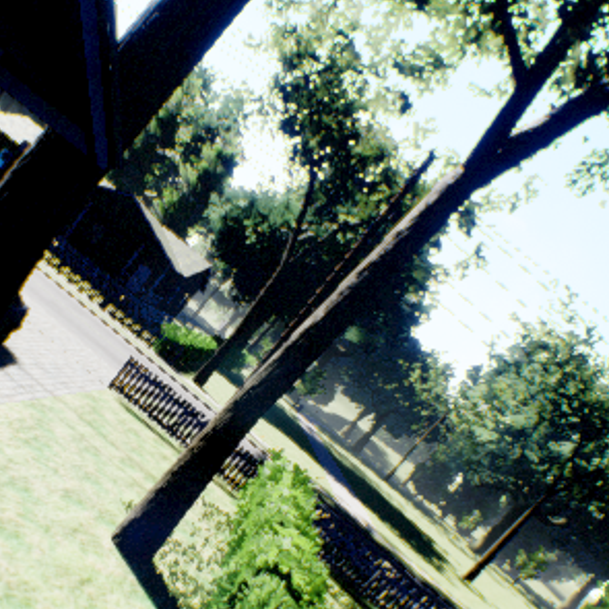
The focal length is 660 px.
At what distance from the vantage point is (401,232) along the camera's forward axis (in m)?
10.8

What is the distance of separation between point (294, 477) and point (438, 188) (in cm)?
862

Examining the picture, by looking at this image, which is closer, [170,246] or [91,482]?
[91,482]

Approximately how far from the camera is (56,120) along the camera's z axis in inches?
211

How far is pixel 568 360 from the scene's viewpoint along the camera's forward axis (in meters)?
53.1

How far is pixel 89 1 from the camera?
12.9 feet

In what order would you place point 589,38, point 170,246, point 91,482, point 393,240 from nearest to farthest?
1. point 589,38
2. point 393,240
3. point 91,482
4. point 170,246

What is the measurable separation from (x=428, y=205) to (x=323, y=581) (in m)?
5.83

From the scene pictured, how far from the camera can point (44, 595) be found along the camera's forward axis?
7212 millimetres

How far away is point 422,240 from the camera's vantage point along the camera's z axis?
424 inches

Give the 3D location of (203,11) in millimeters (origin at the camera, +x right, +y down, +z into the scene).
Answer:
(-1006, -2655, 6577)

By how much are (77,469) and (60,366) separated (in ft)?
22.7

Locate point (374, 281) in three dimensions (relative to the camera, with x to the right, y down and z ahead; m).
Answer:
(0.97, -0.26, 10.63)

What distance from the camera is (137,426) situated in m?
18.3

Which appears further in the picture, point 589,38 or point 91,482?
point 91,482

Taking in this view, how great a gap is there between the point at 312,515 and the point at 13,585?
8762 mm

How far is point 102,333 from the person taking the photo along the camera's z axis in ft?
94.9

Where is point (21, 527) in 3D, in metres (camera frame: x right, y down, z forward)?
(-3.90, 3.08, 8.27)

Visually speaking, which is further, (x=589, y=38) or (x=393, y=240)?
(x=393, y=240)

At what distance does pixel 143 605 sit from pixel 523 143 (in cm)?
882

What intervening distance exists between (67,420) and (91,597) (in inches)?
263

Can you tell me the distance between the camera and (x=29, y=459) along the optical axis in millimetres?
10559

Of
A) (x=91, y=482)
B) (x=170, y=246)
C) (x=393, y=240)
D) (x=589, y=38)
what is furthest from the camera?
(x=170, y=246)
